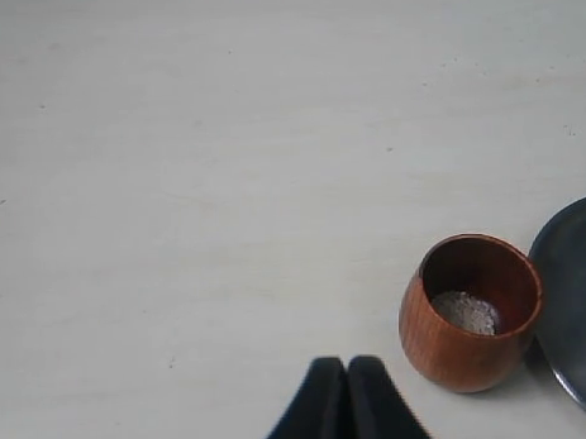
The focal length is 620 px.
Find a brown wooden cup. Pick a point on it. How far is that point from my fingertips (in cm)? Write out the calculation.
Where the fingertips would meet: at (346, 404), depth ≈ 12.0 cm
Brown wooden cup: at (462, 361), depth ≈ 34.0 cm
Ahead = object depth - fingertip depth = 34.0 - 12.0 = 22.0 cm
Right of the fingertips ≈ 6.6 cm
Down from the fingertips ≈ 3.5 cm
Distance = sqrt(ahead^2 + right^2 + down^2) = sqrt(22.0^2 + 6.6^2 + 3.5^2) = 23.2 cm
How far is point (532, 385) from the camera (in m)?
0.39
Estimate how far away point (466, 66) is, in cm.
56.5
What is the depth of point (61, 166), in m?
0.47
